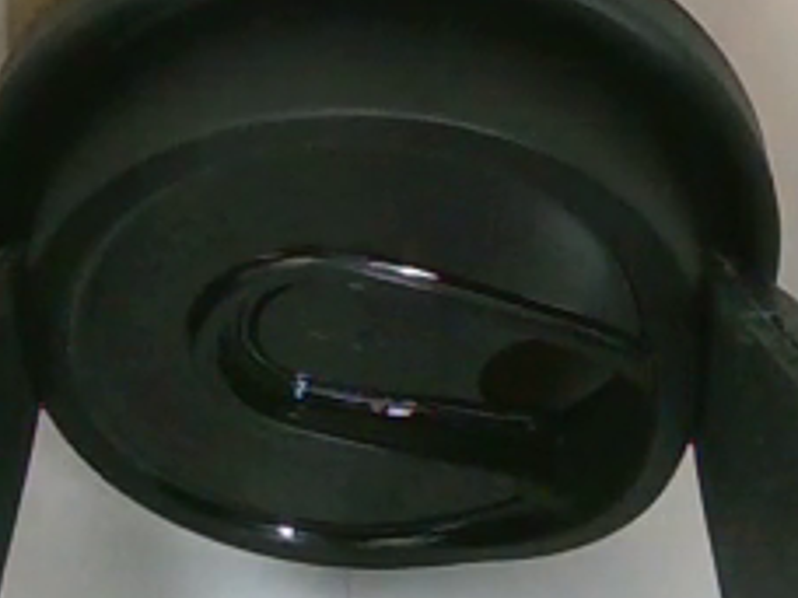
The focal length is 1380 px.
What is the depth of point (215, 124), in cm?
12.3
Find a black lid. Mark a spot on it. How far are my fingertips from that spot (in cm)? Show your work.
Where the fingertips would meet: at (359, 286), depth ≈ 14.9 cm
Black lid: at (369, 176), depth ≈ 12.6 cm
Ahead = object depth - fingertip depth = 12.6 - 14.9 = -2.3 cm
Right of the fingertips ≈ 0.2 cm
Down from the fingertips ≈ -1.3 cm
Straight-line distance = sqrt(ahead^2 + right^2 + down^2) = sqrt((-2.3)^2 + 0.2^2 + (-1.3)^2) = 2.6 cm
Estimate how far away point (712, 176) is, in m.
0.14
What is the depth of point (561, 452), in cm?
14.7
